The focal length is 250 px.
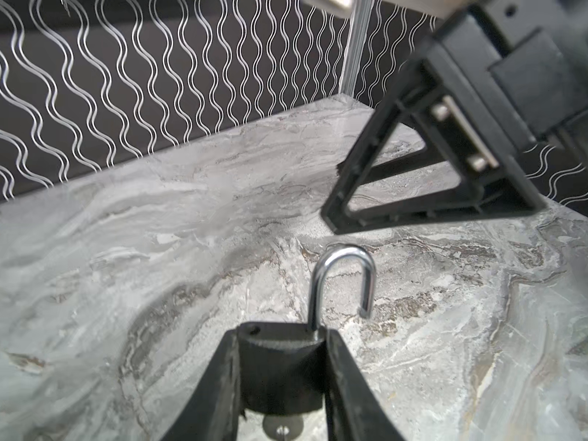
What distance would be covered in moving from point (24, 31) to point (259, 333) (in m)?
0.544

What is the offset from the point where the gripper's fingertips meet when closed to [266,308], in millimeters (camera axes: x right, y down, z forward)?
(-32, 60, 228)

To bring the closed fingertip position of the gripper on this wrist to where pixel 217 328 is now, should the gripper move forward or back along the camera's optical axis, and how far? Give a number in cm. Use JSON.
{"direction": "forward", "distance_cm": 20.7}

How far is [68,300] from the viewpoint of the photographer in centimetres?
30.7

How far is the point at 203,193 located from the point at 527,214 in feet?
1.437

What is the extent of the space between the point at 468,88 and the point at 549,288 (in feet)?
1.483

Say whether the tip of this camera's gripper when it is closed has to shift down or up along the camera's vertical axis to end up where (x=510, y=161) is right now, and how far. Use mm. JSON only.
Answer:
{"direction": "up", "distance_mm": 63}

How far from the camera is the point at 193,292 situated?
0.329 metres

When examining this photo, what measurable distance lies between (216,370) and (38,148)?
0.572 meters

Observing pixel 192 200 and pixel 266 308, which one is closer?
pixel 266 308

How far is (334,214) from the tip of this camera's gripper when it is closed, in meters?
0.062

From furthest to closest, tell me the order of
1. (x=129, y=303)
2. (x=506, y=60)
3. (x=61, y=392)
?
(x=129, y=303), (x=61, y=392), (x=506, y=60)

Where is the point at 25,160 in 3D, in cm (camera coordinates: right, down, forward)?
(-47.6, -10.0, 41.2)

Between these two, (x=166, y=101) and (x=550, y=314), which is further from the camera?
(x=166, y=101)

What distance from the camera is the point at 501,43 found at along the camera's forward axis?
2.99 inches

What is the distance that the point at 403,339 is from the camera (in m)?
0.315

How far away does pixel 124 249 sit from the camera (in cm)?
36.0

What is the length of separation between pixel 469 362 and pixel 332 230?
0.293 m

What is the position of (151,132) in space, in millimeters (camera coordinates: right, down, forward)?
(-313, -182, 521)

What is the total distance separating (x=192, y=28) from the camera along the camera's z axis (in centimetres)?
46.1

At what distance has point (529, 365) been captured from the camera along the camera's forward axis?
1.013ft

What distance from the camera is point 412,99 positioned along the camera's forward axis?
0.087 metres

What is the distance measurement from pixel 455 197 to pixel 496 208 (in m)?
0.013

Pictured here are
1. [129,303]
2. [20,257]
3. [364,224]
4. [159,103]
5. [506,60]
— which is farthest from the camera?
[159,103]

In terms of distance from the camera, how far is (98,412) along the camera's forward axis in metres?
0.245

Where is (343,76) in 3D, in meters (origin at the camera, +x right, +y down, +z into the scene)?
(0.158, -0.435, 0.779)

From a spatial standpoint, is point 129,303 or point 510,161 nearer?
point 510,161
